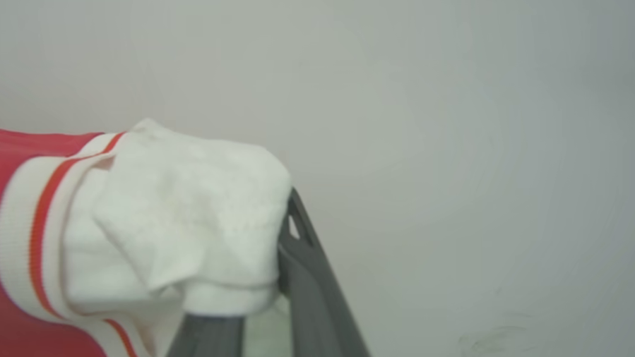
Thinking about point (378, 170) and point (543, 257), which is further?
point (543, 257)

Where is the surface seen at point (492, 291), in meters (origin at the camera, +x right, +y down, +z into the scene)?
(0.226, 0.146, 0.483)

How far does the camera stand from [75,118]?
0.325 metres

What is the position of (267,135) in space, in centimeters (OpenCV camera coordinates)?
(-5.3, -4.7, 36.4)

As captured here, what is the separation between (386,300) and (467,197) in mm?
163

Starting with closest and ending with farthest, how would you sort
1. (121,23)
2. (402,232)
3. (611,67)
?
(121,23), (611,67), (402,232)

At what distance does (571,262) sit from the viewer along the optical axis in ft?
1.591

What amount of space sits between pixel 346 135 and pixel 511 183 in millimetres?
204

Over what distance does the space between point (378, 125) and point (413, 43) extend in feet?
0.283

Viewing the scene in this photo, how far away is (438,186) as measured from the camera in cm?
41.8

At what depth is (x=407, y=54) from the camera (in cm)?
33.6

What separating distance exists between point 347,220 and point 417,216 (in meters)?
0.082

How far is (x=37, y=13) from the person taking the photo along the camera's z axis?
28.5 centimetres

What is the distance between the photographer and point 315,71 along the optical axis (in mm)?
344

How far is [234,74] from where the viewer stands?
1.104 ft

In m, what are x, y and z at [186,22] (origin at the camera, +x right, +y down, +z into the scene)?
(-0.124, -0.149, 0.312)

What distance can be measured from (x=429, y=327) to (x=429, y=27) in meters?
0.379

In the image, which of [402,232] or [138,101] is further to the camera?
[402,232]

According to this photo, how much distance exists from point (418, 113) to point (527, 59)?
102 mm

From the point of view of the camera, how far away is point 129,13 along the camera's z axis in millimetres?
301

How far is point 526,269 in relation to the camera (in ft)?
1.569

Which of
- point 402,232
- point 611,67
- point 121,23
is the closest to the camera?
point 121,23

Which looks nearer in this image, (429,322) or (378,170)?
(378,170)
